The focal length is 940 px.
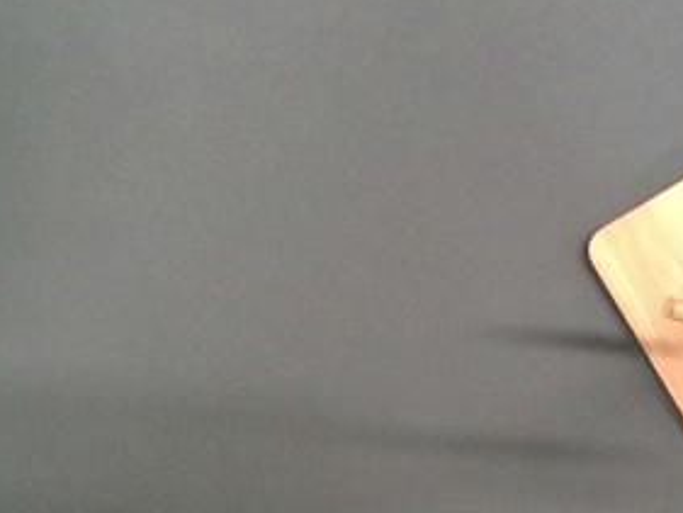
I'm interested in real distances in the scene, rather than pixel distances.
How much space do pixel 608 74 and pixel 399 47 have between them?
0.395 feet

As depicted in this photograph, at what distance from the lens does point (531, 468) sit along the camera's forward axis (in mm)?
580

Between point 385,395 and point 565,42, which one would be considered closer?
point 565,42

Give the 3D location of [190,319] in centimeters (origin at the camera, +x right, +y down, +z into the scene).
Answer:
(-9.2, 4.1, 60.6)

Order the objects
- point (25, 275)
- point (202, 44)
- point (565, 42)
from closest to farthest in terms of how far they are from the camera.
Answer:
1. point (565, 42)
2. point (202, 44)
3. point (25, 275)

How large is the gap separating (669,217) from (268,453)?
0.291 metres

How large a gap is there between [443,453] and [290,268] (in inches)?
5.91

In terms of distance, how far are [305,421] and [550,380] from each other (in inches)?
6.23

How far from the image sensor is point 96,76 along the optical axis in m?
0.594

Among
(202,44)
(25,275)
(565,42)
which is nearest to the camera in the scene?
(565,42)

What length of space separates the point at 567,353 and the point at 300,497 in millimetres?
198

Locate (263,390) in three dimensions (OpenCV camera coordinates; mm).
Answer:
(-48, 86, 605)

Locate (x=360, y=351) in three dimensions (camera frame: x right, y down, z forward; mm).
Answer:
(13, 60, 589)

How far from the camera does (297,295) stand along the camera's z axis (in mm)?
591

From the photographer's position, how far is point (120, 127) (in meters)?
0.596

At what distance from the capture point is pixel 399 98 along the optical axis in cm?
56.3

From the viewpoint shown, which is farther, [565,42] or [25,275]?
[25,275]

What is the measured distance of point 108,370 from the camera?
622 mm

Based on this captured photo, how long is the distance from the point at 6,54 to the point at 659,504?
18.94 inches

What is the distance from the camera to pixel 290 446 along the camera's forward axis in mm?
607

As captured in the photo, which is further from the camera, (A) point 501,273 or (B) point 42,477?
(B) point 42,477

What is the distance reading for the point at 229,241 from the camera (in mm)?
594

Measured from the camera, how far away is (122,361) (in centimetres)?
61.9
